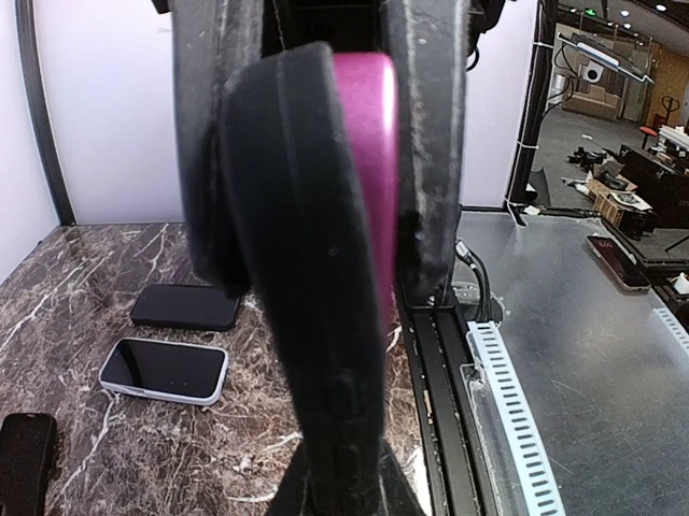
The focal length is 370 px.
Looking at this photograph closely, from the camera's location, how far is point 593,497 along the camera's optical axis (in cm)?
24.5

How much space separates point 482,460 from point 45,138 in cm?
95.5

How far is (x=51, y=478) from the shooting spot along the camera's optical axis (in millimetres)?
246

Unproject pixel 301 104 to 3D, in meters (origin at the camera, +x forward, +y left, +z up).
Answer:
(0.032, 0.003, 0.014)

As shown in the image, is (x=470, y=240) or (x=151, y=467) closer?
(x=151, y=467)

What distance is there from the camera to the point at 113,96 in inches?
23.25

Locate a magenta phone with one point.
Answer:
[368, 161]

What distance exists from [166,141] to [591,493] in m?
0.84

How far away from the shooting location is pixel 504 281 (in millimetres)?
532

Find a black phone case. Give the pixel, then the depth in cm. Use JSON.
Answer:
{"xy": [186, 307], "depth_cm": 45.9}

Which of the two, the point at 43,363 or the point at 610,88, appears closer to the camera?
the point at 43,363

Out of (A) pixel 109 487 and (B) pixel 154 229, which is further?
(B) pixel 154 229

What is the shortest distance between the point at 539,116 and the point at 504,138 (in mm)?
86

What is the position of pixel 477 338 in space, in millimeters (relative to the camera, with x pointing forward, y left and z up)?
(433, -177, -99)

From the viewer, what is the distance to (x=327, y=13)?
86 millimetres

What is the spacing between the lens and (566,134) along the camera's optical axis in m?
4.43

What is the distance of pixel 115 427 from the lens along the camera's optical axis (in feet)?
1.03

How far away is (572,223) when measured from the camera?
69.7 cm

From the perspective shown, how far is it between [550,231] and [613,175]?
3.05 meters
